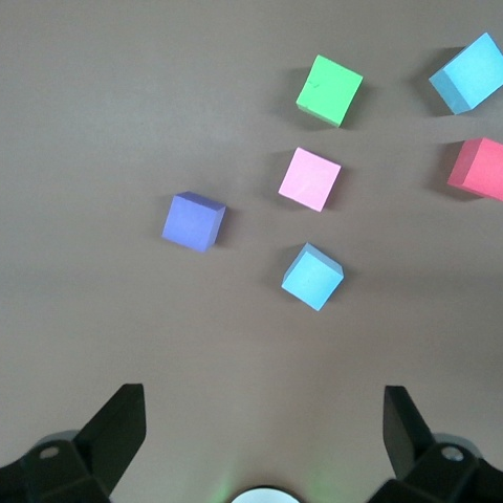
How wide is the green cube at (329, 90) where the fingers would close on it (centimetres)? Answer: 5.8 cm
